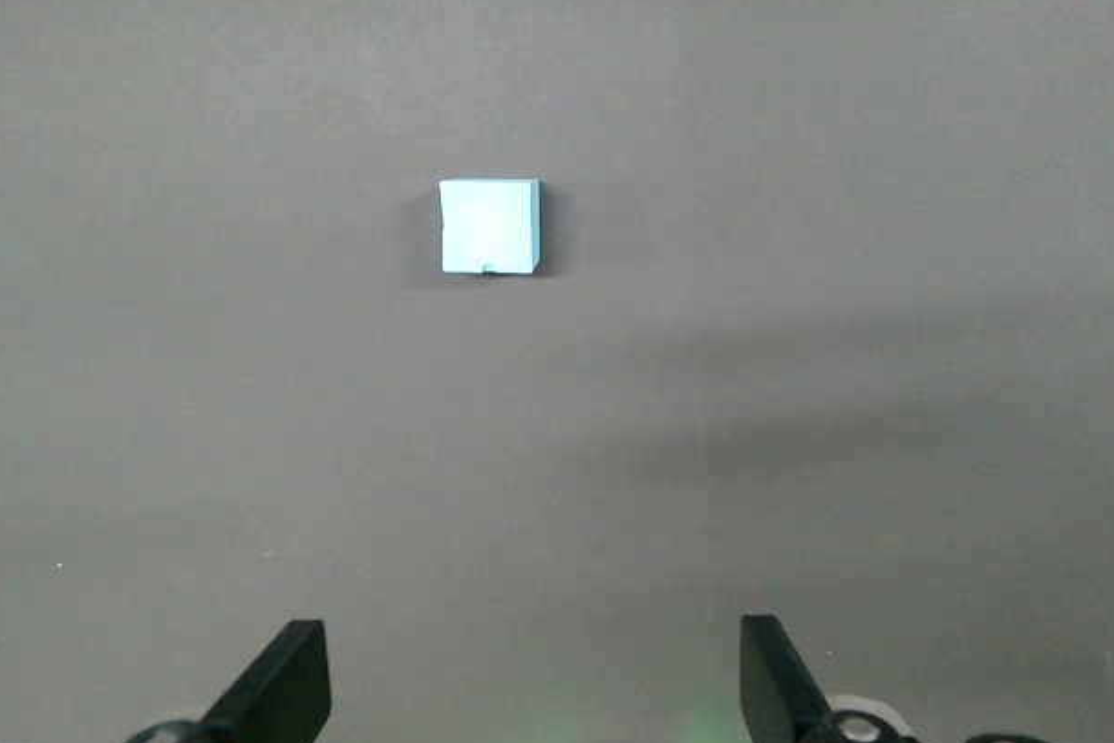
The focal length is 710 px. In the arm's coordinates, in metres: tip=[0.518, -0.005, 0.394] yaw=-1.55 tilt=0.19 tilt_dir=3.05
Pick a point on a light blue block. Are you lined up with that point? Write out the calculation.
Light blue block: pixel (489, 215)
Spot straight below the gripper: (579, 331)
Error right in the image ≈ -0.057 m
Error up in the image ≈ 0.091 m
Image right, in the arm's axes = (cos(yaw), sin(yaw)) = (cos(-1.55), sin(-1.55)) = (0.021, -1.000)
Image up, in the arm's axes = (-sin(yaw), cos(yaw)) = (1.000, 0.021)
Move = error right * image right + error up * image up = -0.057 * (0.021, -1.000) + 0.091 * (1.000, 0.021) = (0.090, 0.059) m
Goal = tip + move = (0.518, -0.005) + (0.090, 0.059) = (0.608, 0.054) m
Length of the move = sqrt(0.090^2 + 0.059^2) = 0.108 m
Lined up (within 0.02 m)? 0.108 >= 0.02, so no
